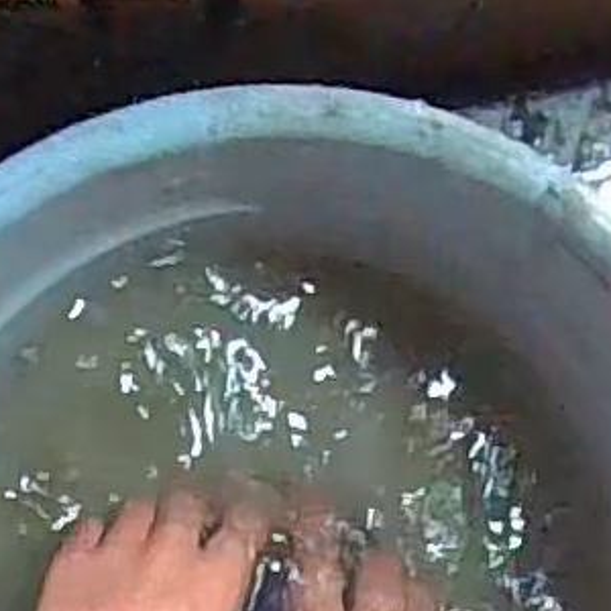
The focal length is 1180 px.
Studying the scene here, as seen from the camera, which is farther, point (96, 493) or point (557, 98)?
point (557, 98)

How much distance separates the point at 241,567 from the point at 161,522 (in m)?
0.042

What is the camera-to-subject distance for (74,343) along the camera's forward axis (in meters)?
0.534

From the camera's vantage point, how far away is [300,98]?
44.1cm

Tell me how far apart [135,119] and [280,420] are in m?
0.168

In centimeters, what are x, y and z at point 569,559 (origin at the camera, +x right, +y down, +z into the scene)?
(11.9, 11.4, 53.1)

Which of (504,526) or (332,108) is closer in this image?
(332,108)

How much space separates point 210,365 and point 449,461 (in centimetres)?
11.8

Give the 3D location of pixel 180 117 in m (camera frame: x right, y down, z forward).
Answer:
(-0.046, -0.069, 0.439)

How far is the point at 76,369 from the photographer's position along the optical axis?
1.751 ft

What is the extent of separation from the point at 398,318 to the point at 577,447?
10.1cm

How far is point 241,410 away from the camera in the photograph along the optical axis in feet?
1.783

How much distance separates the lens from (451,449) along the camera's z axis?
0.544 m

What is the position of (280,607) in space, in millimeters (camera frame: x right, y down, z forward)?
(-11, 131, 506)

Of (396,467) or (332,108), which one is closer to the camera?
(332,108)

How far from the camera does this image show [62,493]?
0.523m

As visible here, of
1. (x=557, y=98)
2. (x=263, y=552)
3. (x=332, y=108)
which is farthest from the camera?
(x=557, y=98)

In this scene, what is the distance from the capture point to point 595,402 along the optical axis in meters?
0.538

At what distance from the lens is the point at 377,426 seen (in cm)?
54.5

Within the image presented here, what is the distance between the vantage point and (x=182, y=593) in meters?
0.487

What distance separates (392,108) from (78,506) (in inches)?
8.83

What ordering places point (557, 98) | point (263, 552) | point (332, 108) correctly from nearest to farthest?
point (332, 108)
point (263, 552)
point (557, 98)

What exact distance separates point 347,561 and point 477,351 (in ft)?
0.378
